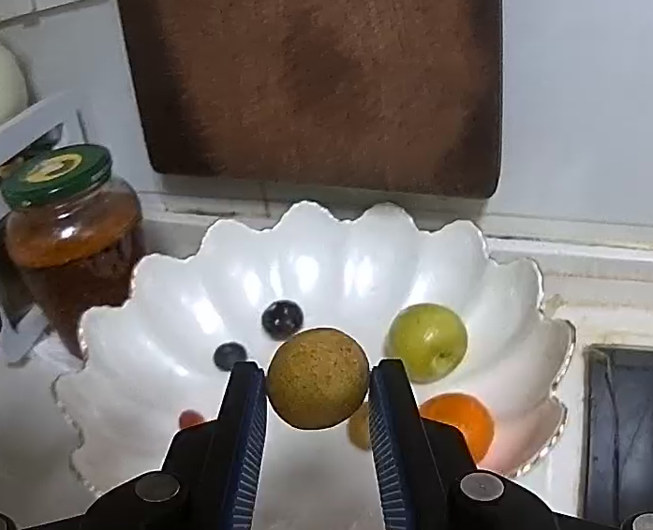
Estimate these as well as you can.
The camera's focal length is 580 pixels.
Is the point at <236, 49> at a shallower depth than the brown round longan at pixel <318, 380>? Write 1 for yes and 0 for no.
0
Give me the range from the camera to the point at <231, 352>. Reply in plain English.
The photo places the point at <231, 352> at a depth of 377 mm.
What depth would a depth sensor at the camera report for the bowl at pixel <167, 318>? Reply in plain English.
The z-distance from the camera to the bowl at pixel <167, 318> is 384 mm.
